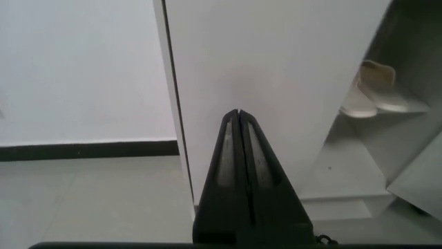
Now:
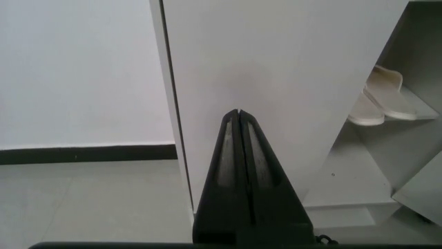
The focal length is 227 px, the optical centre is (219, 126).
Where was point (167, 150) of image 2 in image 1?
[169, 146]
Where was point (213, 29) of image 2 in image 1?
[209, 25]
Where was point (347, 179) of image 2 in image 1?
[343, 172]
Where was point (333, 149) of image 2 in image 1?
[329, 143]
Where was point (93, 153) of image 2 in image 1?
[95, 149]
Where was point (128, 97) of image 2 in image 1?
[129, 94]
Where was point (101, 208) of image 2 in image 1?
[104, 203]
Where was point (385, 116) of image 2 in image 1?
[378, 109]
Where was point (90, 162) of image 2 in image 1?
[92, 158]
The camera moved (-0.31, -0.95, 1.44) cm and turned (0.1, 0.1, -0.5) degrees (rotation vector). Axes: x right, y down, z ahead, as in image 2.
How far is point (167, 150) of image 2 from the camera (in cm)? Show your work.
Same point in image 1: (169, 146)
Lens distortion: small
Without the rotation = (169, 146) rotated by (-0.1, -0.1, 0.5) degrees = (168, 146)
Disparity in y = 146 − 150 = -4 px, too small to triangulate
Depth by eye ≈ 66.7 cm
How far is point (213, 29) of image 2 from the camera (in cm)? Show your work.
Same point in image 1: (209, 25)
Lens distortion: small
Without the rotation = (209, 25) rotated by (-0.1, -0.1, 0.5) degrees = (209, 25)
Disparity in x = 209 − 213 = -4 px, too small to triangulate
Depth by eye ≈ 20.3 cm
